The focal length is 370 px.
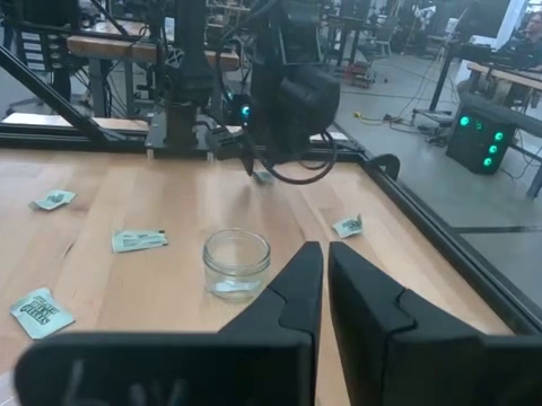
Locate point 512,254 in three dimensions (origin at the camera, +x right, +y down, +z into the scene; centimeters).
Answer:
(149.8, 31.9, 218.6)

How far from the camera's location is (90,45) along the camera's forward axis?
174.7cm

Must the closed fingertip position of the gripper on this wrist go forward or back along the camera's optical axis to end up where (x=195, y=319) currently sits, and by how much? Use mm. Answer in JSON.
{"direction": "forward", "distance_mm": 253}

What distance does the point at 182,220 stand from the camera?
509mm

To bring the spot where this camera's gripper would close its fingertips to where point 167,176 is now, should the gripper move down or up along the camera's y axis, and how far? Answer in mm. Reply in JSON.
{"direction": "up", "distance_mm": 62}

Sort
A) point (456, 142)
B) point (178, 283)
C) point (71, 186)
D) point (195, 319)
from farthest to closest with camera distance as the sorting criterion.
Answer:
point (456, 142) → point (71, 186) → point (178, 283) → point (195, 319)

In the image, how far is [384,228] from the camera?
1.824 feet

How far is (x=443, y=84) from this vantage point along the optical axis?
415.6 cm

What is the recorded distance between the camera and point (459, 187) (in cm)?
299.3

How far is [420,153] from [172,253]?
11.811ft

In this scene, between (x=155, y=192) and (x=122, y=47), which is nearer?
(x=155, y=192)

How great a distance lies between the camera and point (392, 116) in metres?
4.361

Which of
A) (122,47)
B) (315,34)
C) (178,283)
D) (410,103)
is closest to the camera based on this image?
(178,283)

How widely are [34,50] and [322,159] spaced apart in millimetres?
1811

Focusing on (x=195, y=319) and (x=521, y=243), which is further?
(x=521, y=243)

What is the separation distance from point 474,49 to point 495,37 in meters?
0.233

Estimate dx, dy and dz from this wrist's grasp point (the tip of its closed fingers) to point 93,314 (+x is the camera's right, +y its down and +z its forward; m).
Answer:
(-0.184, 0.087, 0.245)

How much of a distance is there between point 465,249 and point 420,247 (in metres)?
0.060

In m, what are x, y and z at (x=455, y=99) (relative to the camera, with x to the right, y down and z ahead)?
(2.181, -1.218, 4.190)

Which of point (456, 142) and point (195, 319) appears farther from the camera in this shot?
point (456, 142)

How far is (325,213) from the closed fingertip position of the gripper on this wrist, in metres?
0.473

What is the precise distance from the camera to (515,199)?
293.3 centimetres

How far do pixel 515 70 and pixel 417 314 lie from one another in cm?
395.3

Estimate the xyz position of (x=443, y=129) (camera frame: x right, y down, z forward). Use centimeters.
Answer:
(198.9, -85.3, 411.1)

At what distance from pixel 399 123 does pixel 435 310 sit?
466.0 centimetres

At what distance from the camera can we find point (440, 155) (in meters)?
3.650

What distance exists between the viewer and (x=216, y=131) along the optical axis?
700 mm
